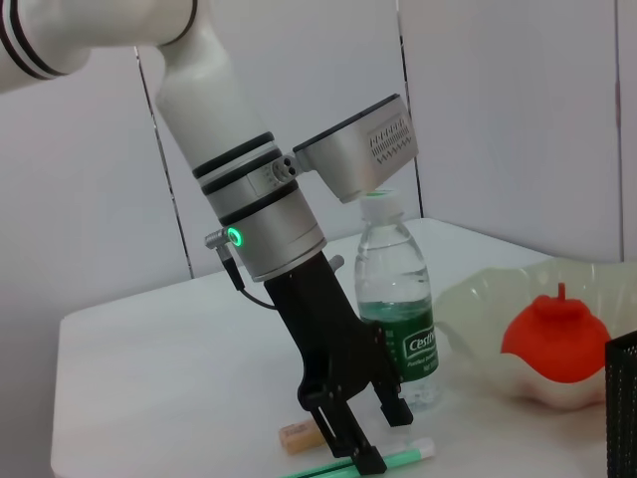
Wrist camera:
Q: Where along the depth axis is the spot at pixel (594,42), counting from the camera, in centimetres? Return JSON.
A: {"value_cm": 64.3}
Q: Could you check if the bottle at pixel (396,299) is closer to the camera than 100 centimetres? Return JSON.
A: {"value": true}
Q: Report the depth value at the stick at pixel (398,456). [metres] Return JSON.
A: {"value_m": 0.425}
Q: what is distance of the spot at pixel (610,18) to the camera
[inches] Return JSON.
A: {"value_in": 24.3}
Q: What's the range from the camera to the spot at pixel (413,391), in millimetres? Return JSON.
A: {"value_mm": 482}
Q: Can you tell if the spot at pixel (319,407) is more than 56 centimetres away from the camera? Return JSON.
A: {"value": false}
